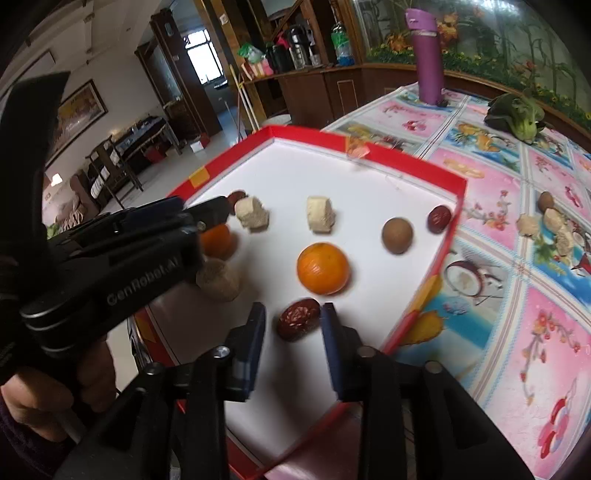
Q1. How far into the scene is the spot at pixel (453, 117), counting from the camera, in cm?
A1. 28.0 cm

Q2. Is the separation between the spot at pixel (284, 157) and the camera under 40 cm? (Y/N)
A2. Y

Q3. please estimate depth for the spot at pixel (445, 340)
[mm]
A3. 108 mm

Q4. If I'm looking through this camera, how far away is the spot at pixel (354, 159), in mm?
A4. 226 mm

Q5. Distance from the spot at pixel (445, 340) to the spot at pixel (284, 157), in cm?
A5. 25.5 cm

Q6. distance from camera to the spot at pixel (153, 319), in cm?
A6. 16.0 cm

